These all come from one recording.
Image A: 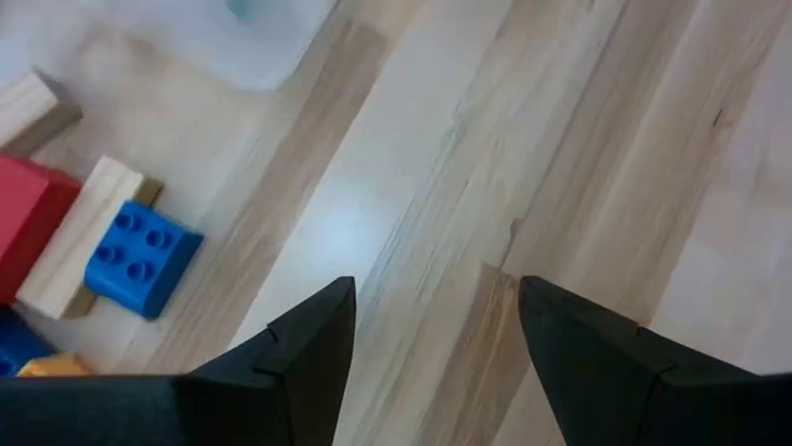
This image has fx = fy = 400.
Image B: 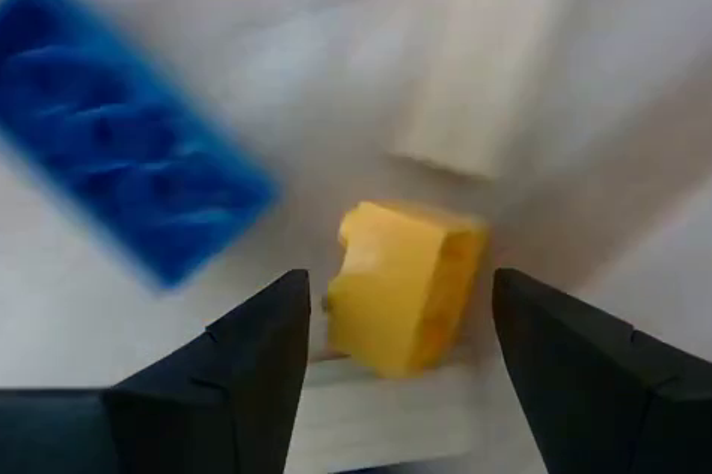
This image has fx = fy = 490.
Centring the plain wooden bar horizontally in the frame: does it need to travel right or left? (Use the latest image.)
left

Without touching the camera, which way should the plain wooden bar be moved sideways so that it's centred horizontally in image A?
right

